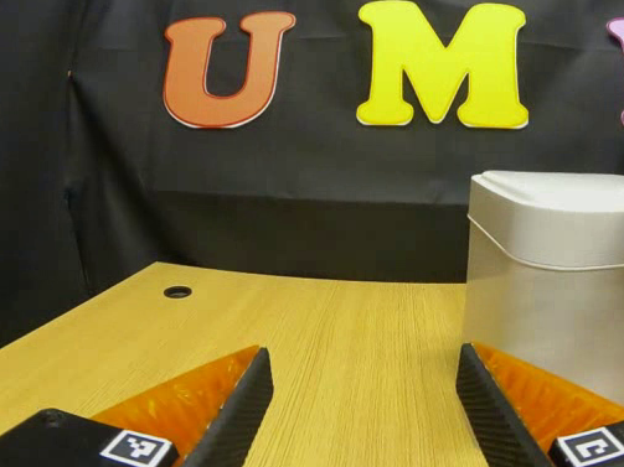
Of the wooden table at (326, 342) and the white bin at (587, 280), which lies nearer to the camera? Answer in JSON.
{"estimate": "white bin"}
Of the spot at pixel (387, 361) and the spot at pixel (360, 316), which lies nearer to the camera? Answer in JSON.
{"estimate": "spot at pixel (387, 361)"}
Of the spot at pixel (80, 115) and the spot at pixel (321, 340), which lies nearer to the camera? Answer in JSON.
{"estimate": "spot at pixel (321, 340)"}
Of the spot at pixel (82, 357) and the spot at pixel (210, 196), which lies nearer to the camera? Answer in JSON.
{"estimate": "spot at pixel (82, 357)"}
What's the spatial distance between the spot at pixel (321, 340) and the white bin at (587, 280)? Use cm. Roughly is fine. Answer in JSON.
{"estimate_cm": 36}
